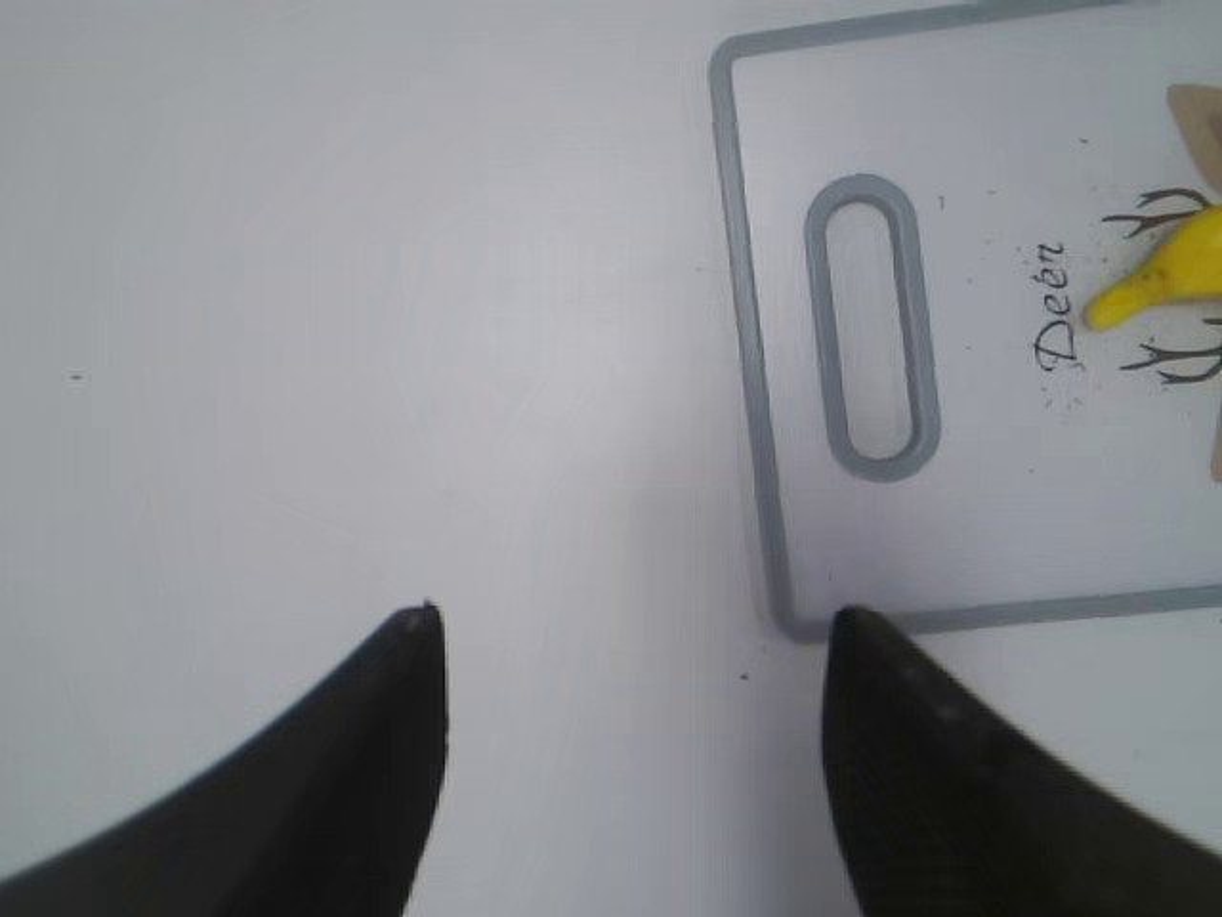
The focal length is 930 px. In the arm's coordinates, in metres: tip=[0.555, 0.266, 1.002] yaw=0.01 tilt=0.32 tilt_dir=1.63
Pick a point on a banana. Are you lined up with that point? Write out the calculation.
Banana: pixel (1186, 268)
Where the gripper would land: (633, 492)
Gap right in the image ≈ 0.182 m
Gap up in the image ≈ 0.081 m
Image right, in the arm's axes = (cos(yaw), sin(yaw)) = (cos(0.01), sin(0.01)) = (1.000, 0.010)
Image up, in the arm's axes = (-sin(yaw), cos(yaw)) = (-0.010, 1.000)
Move = gap right × image right + gap up × image up = 0.182 × (1.000, 0.010) + 0.081 × (-0.010, 1.000) = (0.181, 0.083) m
New position = tip + move = (0.555, 0.266) + (0.181, 0.083) = (0.736, 0.349) m
Length of the move = √(0.181² + 0.083²) = 0.199 m
Lined up (within 0.02 m)? 0.199 ≥ 0.02, so no
